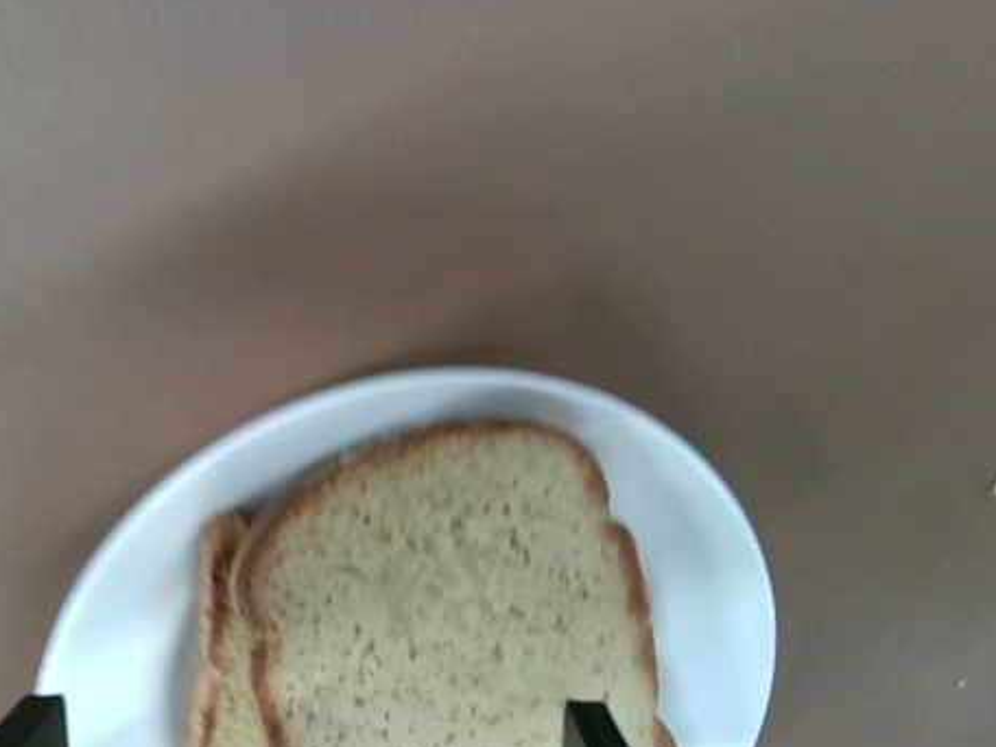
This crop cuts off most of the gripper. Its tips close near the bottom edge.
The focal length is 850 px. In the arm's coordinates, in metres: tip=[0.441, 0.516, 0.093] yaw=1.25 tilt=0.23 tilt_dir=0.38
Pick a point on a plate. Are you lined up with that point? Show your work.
Plate: at (700, 544)
Going straight down, the gripper lands at: (306, 616)
Gap right in the picture ≈ 0.119 m
Gap up in the picture ≈ -0.007 m (measured in the arm's xy plane; from this camera angle, the point appears above the landing spot)
Picture right, in the arm's axes = (cos(yaw), sin(yaw)) = (cos(1.25), sin(1.25)) = (0.315, 0.949)
Picture up, in the arm's axes = (-sin(yaw), cos(yaw)) = (-0.949, 0.315)
Move = gap right · picture right + gap up · picture up = 0.119 · (0.315, 0.949) + (-0.007) · (-0.949, 0.315) = (0.044, 0.111) m
Goal = tip + move = (0.441, 0.516) + (0.044, 0.111) = (0.485, 0.627) m
Length of the move = √(0.044² + 0.111²) = 0.119 m
Lined up (within 0.02 m)? 0.119 ≥ 0.02, so no
